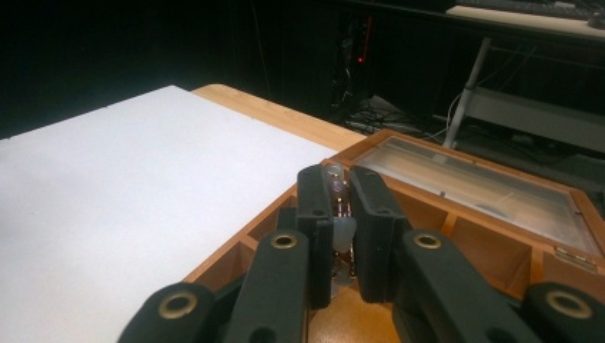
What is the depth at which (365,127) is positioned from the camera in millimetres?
1907

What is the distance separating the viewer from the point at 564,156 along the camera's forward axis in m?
1.707

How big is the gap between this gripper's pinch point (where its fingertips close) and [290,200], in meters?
0.156

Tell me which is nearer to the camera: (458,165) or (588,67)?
(458,165)

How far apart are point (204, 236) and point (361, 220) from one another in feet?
0.790

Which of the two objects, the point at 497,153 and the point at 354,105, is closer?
the point at 497,153

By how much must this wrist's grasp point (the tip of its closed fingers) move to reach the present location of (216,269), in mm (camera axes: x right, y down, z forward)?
(-67, 58, 98)

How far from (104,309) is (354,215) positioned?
0.759 ft

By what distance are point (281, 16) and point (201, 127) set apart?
1267 millimetres

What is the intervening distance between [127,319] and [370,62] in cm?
210.3

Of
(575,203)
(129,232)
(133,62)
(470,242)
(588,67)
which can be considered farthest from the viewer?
(588,67)

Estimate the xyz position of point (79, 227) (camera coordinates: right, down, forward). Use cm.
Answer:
(-20.9, 5.2, 28.9)

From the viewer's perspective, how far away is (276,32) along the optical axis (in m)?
1.531

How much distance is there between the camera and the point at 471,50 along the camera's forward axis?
4.994ft

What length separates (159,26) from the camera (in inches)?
46.75

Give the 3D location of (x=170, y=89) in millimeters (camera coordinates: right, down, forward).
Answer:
(-238, -151, 560)

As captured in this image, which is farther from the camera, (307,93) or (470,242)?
(307,93)

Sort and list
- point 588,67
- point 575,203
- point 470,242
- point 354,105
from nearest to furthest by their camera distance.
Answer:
point 470,242 → point 575,203 → point 588,67 → point 354,105

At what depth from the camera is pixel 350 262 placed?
87 mm

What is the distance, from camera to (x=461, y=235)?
259mm

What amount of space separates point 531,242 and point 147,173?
38.3 cm

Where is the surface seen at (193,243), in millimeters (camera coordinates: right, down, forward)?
(-99, 65, 283)

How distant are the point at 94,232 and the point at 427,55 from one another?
5.671ft

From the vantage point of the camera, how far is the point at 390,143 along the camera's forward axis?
42.3cm

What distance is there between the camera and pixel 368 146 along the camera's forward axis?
15.37 inches

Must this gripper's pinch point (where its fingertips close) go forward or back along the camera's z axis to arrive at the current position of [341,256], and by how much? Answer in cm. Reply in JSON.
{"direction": "back", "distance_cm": 2.5}

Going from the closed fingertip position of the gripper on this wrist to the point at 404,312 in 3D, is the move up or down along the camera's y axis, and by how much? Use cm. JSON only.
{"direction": "down", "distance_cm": 2.4}
